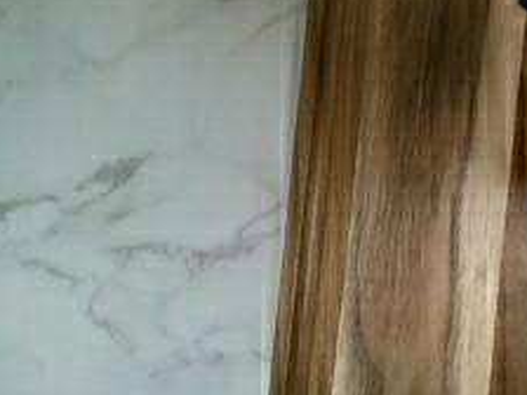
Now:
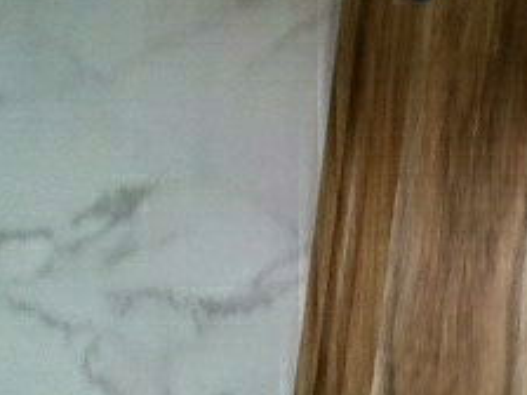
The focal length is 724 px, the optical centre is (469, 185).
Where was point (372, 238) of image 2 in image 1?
[338, 191]
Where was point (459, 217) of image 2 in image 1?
[408, 172]
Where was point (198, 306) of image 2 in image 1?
[190, 255]
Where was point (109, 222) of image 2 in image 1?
[109, 187]
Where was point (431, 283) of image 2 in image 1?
[387, 225]
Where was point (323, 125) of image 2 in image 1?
[294, 102]
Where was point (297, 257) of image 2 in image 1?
[276, 211]
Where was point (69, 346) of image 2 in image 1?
[74, 295]
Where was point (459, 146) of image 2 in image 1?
[407, 115]
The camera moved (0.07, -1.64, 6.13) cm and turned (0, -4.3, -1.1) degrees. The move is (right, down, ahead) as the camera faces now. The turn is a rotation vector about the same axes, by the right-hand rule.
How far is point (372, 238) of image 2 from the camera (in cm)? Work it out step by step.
Same point in image 1: (338, 191)
Lens distortion: small
Without the rotation = (338, 191) rotated by (0, 4.3, 1.1) degrees = (393, 189)
Shift in y = 189 - 238 = -49 px
Pixels from centre = 189 - 185 = 4 px
Depth = (focal length * move down - pixels from centre * move ahead) / shift = (724 * (-1.64) - 4 * 6.13) / (-49) = (-1187.36 - 24.52) / (-49) = -1211.88 / (-49) = 24.7 cm
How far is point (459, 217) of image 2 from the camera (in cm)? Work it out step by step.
Same point in image 1: (408, 172)
Lens distortion: small
Without the rotation = (408, 172) rotated by (0, 4.3, 1.1) degrees = (463, 171)
Shift in y = 171 - 217 = -46 px
Pixels from centre = 171 - 185 = -14 px
Depth = (focal length * move down - pixels from centre * move ahead) / shift = (724 * (-1.64) - (-14) * 6.13) / (-46) = (-1187.36 - (-85.82)) / (-46) = -1101.54 / (-46) = 23.9 cm
